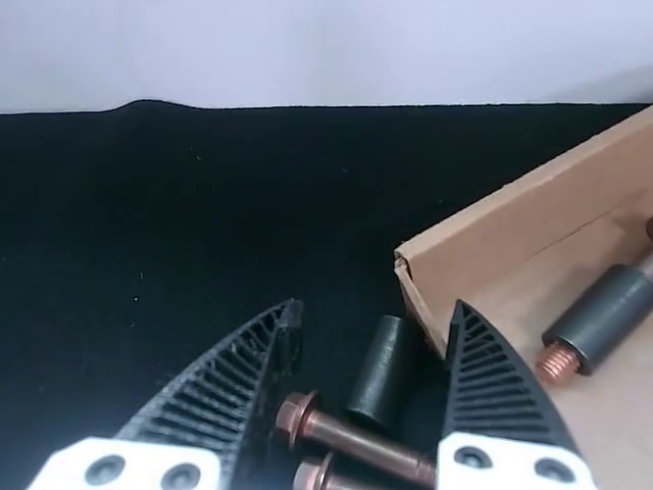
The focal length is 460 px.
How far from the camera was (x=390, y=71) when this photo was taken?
0.772 ft

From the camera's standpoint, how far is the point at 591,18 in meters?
0.193

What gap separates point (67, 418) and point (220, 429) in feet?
0.406

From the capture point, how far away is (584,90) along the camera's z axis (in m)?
0.215

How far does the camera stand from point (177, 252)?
212 mm

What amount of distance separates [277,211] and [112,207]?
3.59 inches

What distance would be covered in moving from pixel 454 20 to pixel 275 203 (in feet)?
0.376

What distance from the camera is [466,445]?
7.6cm

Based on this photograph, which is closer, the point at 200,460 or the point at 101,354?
the point at 200,460

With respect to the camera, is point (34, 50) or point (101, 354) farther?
point (34, 50)

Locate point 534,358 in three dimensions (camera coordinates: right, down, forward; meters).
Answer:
(0.068, 0.039, 0.150)

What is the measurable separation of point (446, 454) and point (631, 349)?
0.328ft

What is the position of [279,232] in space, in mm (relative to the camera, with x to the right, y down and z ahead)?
(-19, -3, 204)

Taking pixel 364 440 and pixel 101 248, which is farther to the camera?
pixel 101 248

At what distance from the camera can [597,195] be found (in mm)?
156

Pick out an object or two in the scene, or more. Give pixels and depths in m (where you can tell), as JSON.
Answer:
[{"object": "dark sleeve", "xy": [383, 373], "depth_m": 0.152}, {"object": "white wall", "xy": [327, 52], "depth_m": 0.236}, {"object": "cardboard box", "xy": [510, 240]}]

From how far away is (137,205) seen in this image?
23.6 centimetres

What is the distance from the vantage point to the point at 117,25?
9.81 inches
